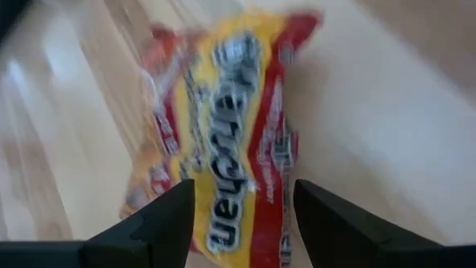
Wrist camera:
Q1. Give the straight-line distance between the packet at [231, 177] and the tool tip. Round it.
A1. Right now, the packet at [231, 177] is 1 cm from the gripper tips.

